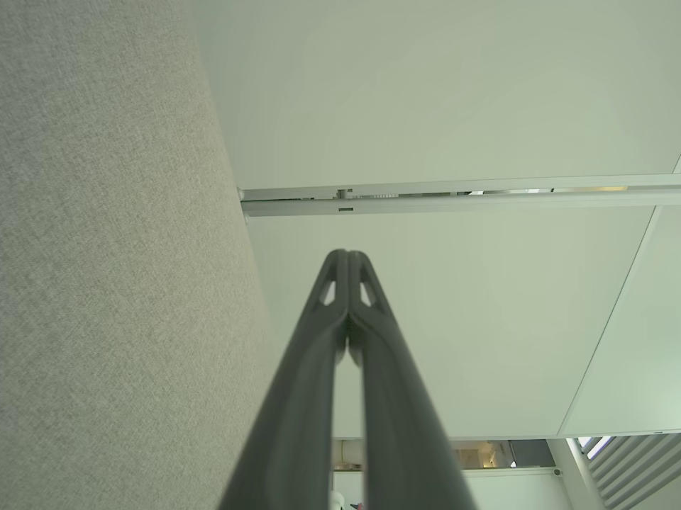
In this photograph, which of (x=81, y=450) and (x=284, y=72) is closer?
(x=81, y=450)

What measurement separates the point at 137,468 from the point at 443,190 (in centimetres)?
73.8

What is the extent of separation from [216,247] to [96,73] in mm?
191

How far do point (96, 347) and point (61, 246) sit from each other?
0.206 ft

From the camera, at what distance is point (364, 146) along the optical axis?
29.24 inches

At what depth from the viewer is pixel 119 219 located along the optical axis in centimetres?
21.5

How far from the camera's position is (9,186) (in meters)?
0.146

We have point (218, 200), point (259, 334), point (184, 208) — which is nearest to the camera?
point (184, 208)

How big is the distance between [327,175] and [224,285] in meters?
0.475

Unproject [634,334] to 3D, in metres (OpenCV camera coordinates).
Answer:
(0.885, 0.241, 1.032)

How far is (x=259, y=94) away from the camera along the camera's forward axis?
691mm

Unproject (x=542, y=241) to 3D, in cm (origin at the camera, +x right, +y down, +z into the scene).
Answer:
(50.2, -3.3, 86.1)

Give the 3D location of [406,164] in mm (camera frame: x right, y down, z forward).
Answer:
(146, -201, 763)

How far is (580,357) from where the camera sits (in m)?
1.092

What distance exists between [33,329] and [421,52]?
70.0cm

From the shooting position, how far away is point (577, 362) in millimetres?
1103

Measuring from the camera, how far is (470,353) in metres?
1.094

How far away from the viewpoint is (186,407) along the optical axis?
11.52 inches

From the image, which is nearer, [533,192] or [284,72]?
[284,72]

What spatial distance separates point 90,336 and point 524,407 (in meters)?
1.405

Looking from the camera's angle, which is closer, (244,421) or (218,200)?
(218,200)

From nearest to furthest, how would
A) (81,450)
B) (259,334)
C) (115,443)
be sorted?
(81,450), (115,443), (259,334)

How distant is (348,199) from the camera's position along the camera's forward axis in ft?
2.687
